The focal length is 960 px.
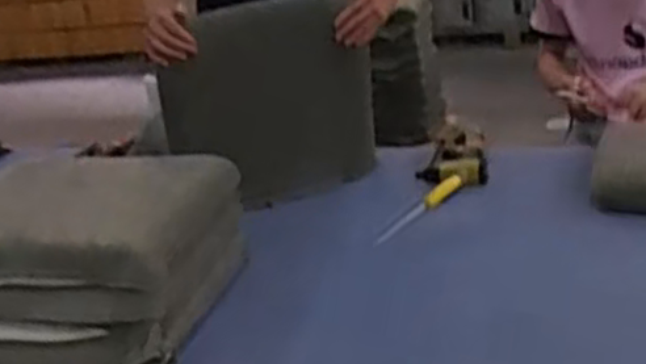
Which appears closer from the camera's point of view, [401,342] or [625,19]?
[401,342]

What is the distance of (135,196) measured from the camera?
1.529 m

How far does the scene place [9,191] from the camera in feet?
5.255

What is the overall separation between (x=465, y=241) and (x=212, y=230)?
44.6 centimetres

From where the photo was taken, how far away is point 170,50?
5.794 feet

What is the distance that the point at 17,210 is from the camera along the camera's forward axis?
5.023ft

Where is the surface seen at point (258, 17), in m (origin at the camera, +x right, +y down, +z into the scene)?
(-0.128, -0.323, 1.880)

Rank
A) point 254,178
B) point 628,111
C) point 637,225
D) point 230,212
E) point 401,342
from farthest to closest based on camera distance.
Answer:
point 628,111 → point 254,178 → point 637,225 → point 230,212 → point 401,342

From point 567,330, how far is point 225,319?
0.487 metres

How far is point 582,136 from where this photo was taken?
2.470 metres

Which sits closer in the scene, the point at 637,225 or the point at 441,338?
the point at 441,338

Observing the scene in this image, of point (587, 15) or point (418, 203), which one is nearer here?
point (418, 203)

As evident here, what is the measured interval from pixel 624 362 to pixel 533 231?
1.425ft

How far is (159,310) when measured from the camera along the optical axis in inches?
52.07

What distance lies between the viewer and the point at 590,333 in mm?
1325

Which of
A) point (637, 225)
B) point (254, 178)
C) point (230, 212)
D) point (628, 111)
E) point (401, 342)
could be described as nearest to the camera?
point (401, 342)

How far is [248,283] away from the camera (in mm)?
1530

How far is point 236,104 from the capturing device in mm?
1912

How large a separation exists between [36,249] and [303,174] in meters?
0.739

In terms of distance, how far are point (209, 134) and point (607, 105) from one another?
36.23 inches

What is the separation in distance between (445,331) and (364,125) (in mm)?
725

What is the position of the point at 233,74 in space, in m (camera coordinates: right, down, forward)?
(-0.178, -0.213, 1.891)

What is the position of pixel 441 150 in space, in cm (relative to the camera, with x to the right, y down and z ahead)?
(25.6, -6.8, 208.6)
